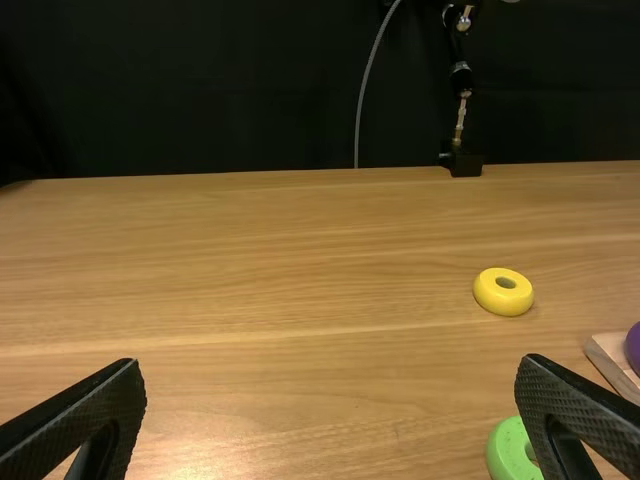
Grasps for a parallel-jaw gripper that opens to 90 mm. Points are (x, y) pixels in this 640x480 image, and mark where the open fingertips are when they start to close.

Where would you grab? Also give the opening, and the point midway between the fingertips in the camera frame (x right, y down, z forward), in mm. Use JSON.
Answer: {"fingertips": [[460, 285], [544, 311]], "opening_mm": 70, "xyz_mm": [154, 52, 338]}

